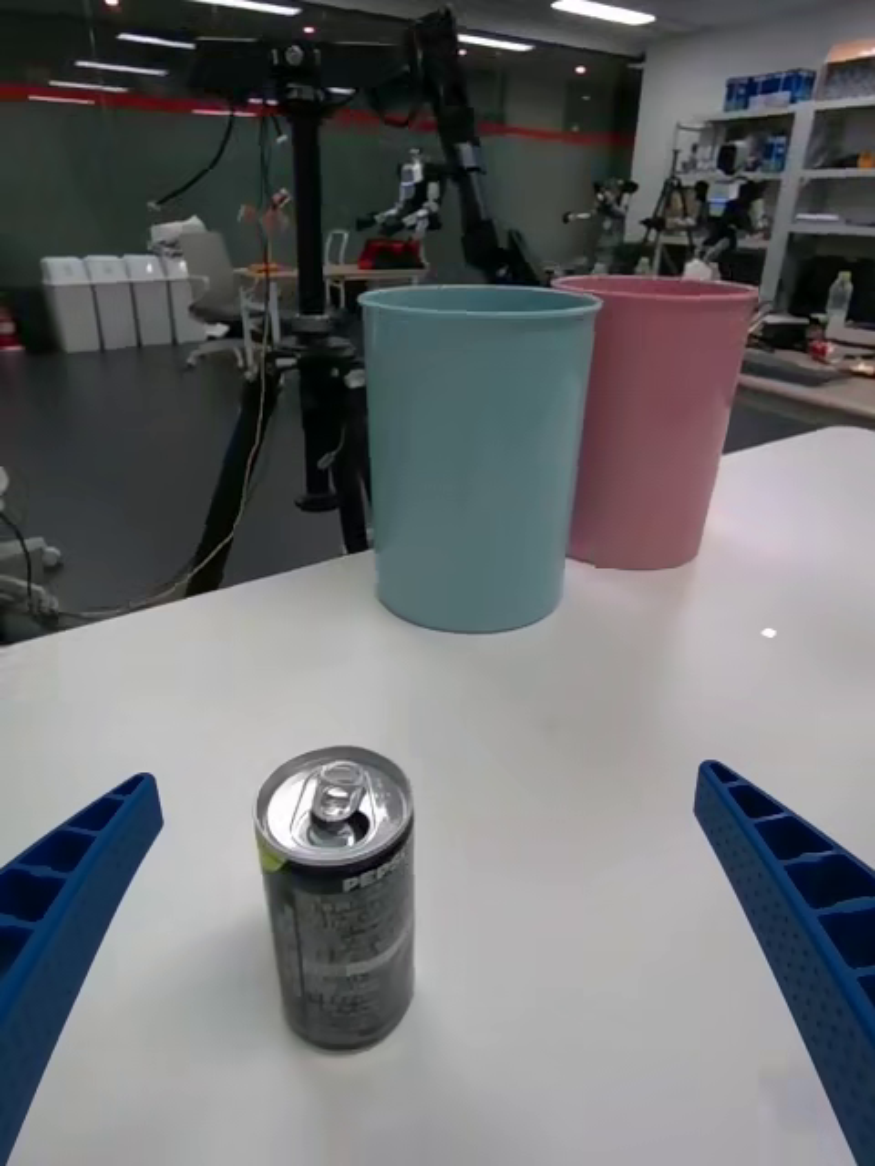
How much does the can measure along its longest side (cm)? No need to be exact.
Answer: 11 cm
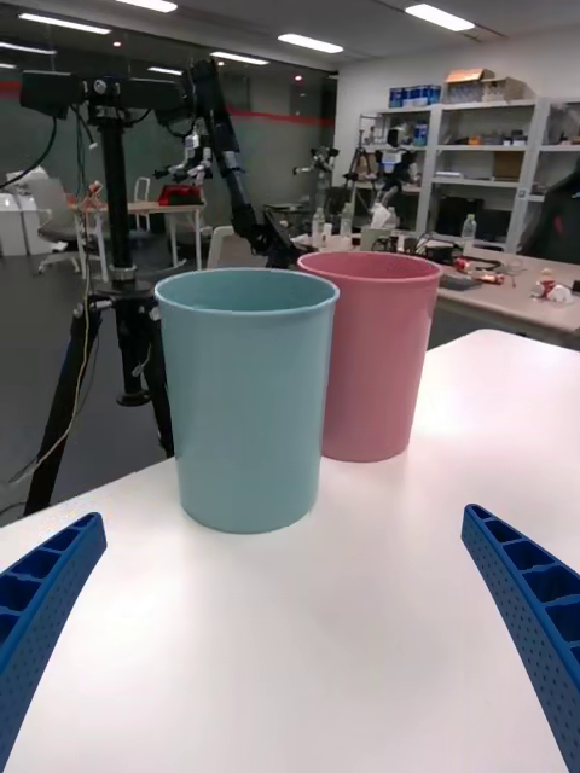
How much does the light blue bin at 248,399 measure along its longest side (cm)? No need to be exact.
Answer: 27 cm
